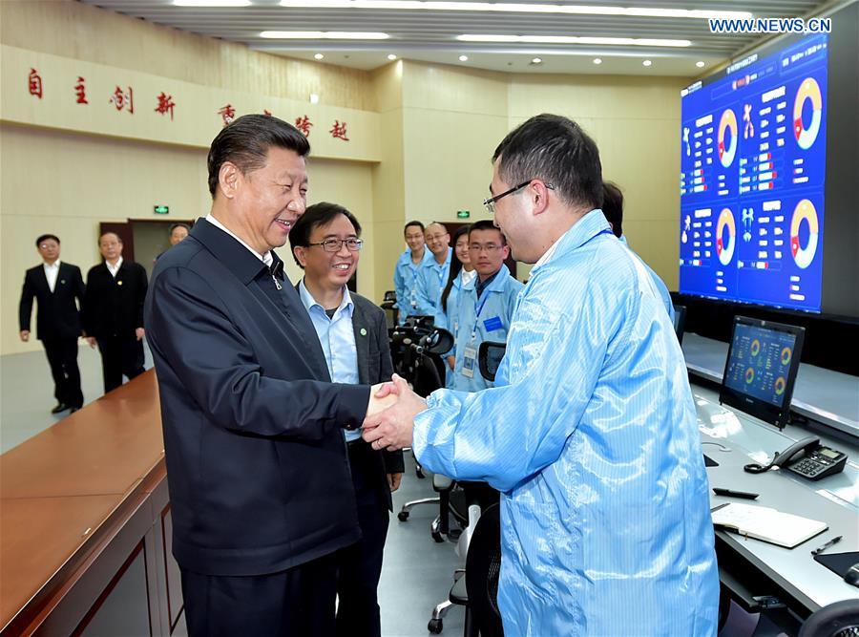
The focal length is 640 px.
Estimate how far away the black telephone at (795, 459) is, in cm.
221.1
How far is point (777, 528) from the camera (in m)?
1.746
